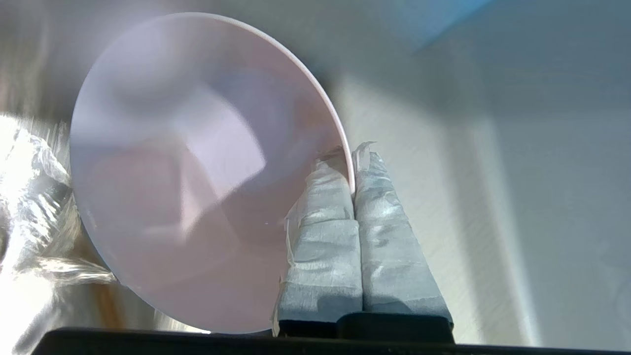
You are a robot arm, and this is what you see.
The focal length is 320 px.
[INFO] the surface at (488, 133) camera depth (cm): 34
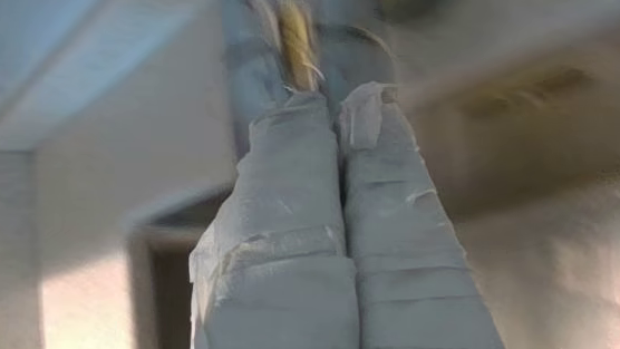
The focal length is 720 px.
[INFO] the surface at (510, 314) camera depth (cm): 46
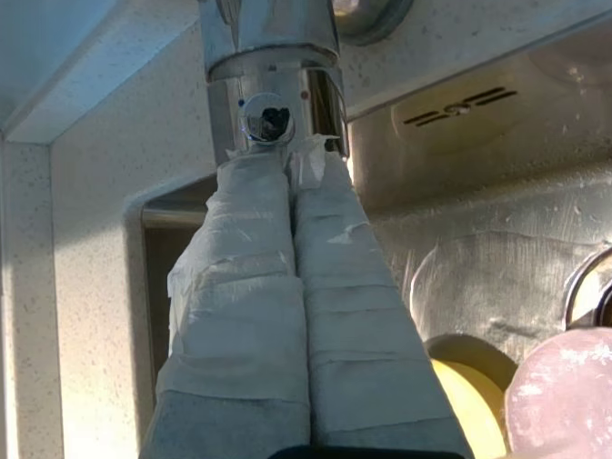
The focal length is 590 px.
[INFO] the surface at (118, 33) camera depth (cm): 33
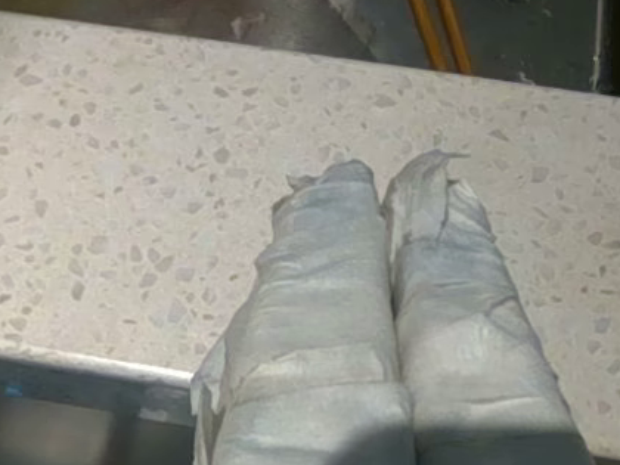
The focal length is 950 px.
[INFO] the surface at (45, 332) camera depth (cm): 23
